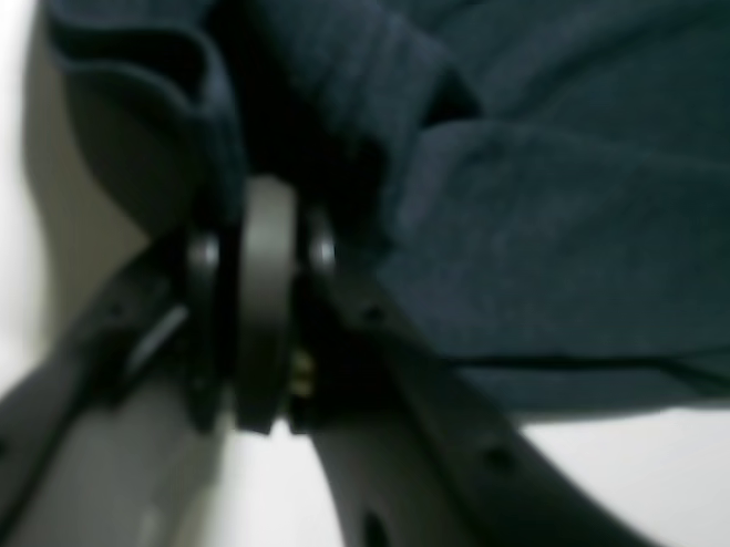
Judging by eye, the point at (x=603, y=14) is 0.190 meters from the camera.
Seen from the camera, the point at (x=442, y=507) lies at a depth of 0.064 meters.
The point at (x=505, y=10) and the point at (x=556, y=85) sit about 0.027 meters from each other.
The depth of the point at (x=556, y=85) is 0.186 meters.
The actual distance between the point at (x=627, y=241) and the point at (x=603, y=14) is close to 0.067 meters.
In this photo, of the point at (x=605, y=189) and the point at (x=275, y=240), the more distant one is the point at (x=605, y=189).
The range from the camera to the point at (x=627, y=241) is 0.195 meters.
In this image, the depth of the point at (x=505, y=10) is roughly 0.175 meters.
